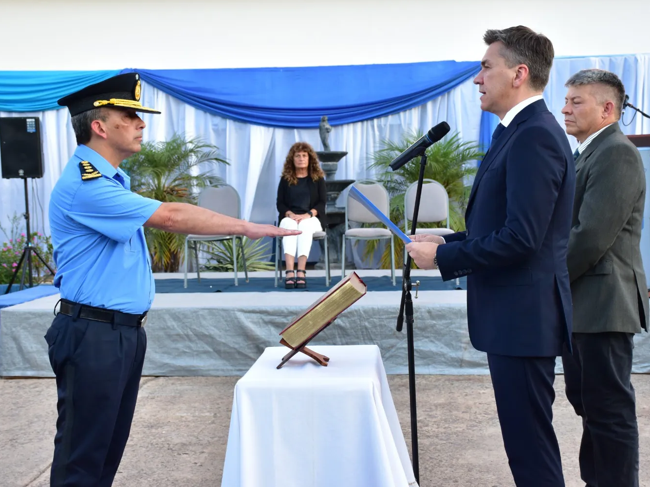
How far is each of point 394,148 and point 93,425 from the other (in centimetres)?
725

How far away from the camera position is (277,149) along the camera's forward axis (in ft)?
31.0

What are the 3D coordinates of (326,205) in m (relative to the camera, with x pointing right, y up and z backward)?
(0.02, 0.45, -8.04)

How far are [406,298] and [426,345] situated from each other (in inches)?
92.7

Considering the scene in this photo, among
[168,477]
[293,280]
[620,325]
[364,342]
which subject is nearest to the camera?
[620,325]

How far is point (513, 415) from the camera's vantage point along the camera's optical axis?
1.94 meters

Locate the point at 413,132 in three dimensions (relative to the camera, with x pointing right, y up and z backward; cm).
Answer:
(120, 152, -918)

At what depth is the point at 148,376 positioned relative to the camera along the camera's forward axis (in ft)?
16.2

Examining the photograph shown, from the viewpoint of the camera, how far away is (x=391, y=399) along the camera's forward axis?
8.30ft

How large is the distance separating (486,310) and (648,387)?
2959 millimetres

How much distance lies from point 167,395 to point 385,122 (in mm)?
5831

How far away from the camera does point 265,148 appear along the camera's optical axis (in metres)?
9.46

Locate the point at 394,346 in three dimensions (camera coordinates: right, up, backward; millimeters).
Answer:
(489, -721, -4721)

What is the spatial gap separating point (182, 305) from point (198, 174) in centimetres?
467

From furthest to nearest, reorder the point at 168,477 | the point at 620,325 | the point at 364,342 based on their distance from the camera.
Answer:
1. the point at 364,342
2. the point at 168,477
3. the point at 620,325

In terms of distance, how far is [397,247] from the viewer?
8407mm

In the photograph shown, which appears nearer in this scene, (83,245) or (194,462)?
(83,245)

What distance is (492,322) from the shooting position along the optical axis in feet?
6.52

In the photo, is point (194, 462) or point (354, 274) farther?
point (194, 462)

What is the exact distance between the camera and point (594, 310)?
2370 millimetres

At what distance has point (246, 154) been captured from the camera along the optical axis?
9.47 meters

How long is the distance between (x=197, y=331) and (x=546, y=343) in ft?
10.9

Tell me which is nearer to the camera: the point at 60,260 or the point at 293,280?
the point at 60,260
